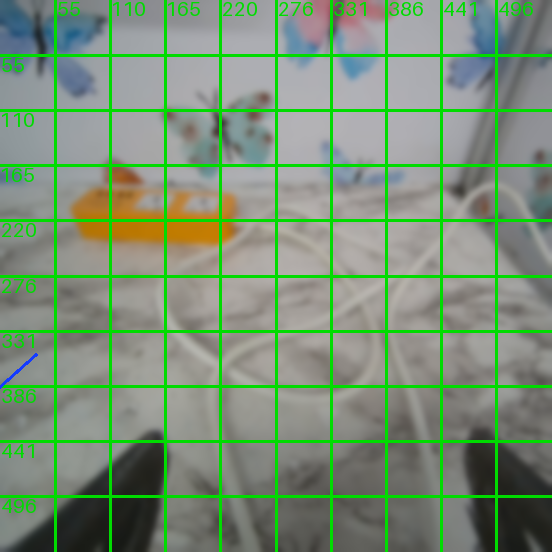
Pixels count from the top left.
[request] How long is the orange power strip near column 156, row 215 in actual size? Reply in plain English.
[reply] Roughly 16.4 cm.
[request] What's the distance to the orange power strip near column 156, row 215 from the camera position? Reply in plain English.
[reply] I'd say 30.8 cm.
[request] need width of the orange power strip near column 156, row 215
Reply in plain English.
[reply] Around 5.6 cm across.
